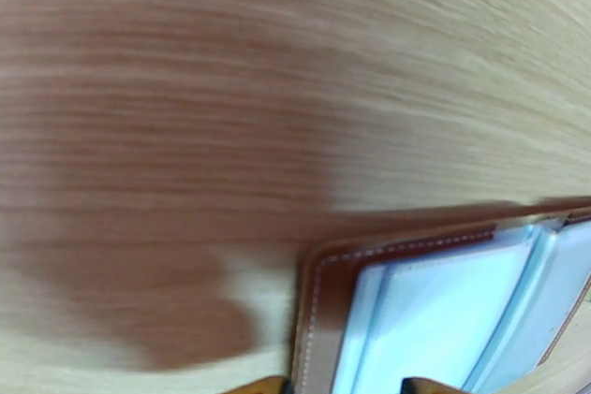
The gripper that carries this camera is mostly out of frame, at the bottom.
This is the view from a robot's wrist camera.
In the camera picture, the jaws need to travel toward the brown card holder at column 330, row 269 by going up.
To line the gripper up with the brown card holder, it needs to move 0.4 centimetres left.
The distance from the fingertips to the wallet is 4.4 centimetres.
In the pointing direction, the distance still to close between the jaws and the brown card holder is 1.4 centimetres.
